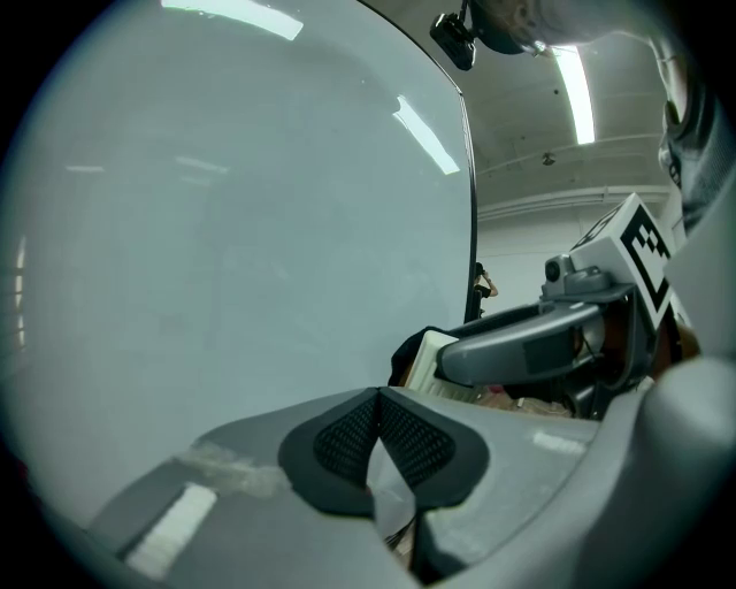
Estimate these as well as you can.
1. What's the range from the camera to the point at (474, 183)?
26.9 centimeters.
